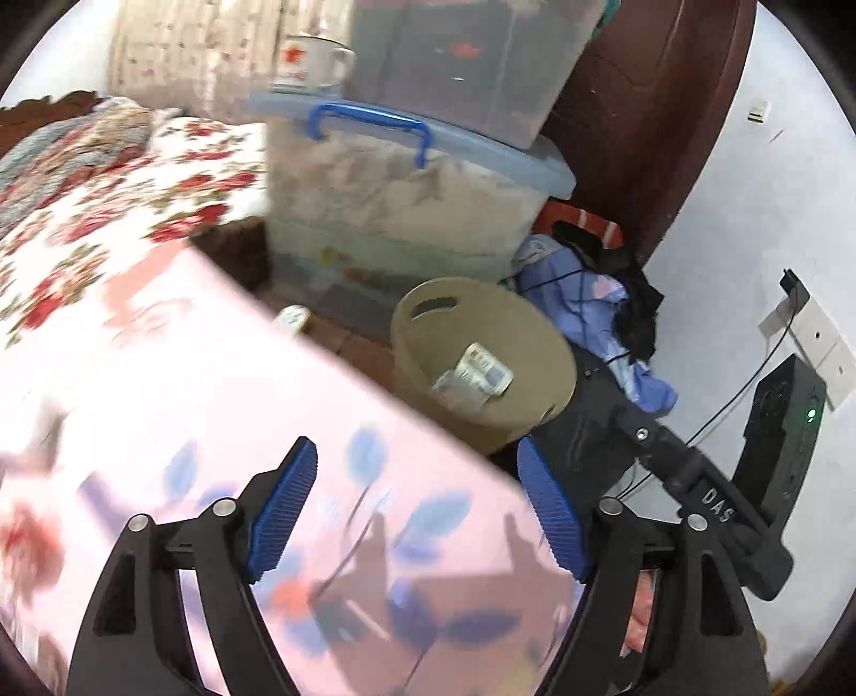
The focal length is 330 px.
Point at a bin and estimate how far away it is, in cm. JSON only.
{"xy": [444, 315], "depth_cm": 43.4}
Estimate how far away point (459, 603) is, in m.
0.16
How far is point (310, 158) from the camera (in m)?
0.37
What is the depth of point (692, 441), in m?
0.52
